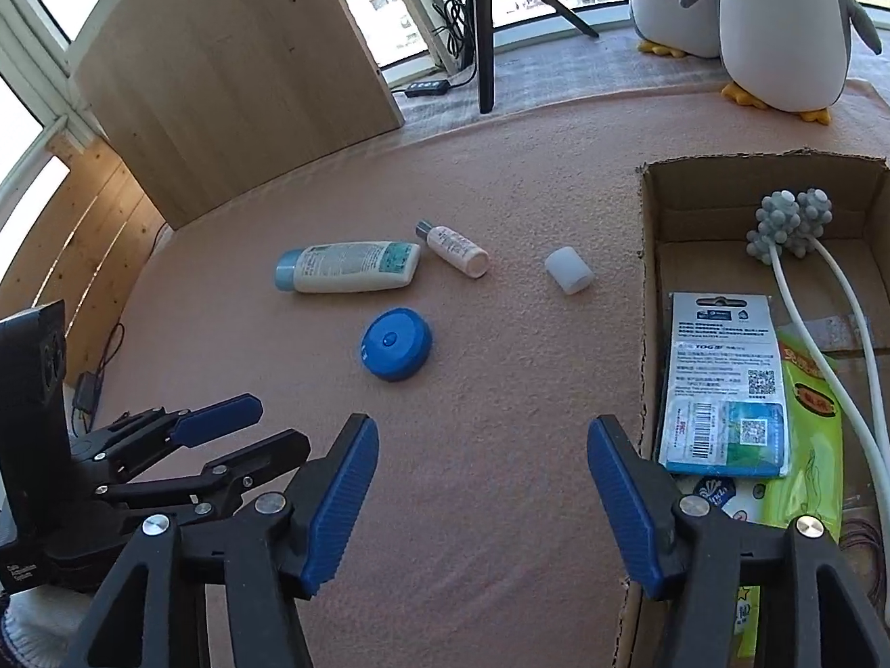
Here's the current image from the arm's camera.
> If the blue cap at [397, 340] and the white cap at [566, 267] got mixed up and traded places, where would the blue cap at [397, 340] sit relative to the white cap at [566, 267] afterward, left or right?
right
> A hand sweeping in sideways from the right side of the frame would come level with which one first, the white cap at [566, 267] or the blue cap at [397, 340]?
the white cap
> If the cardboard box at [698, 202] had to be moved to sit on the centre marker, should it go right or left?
left
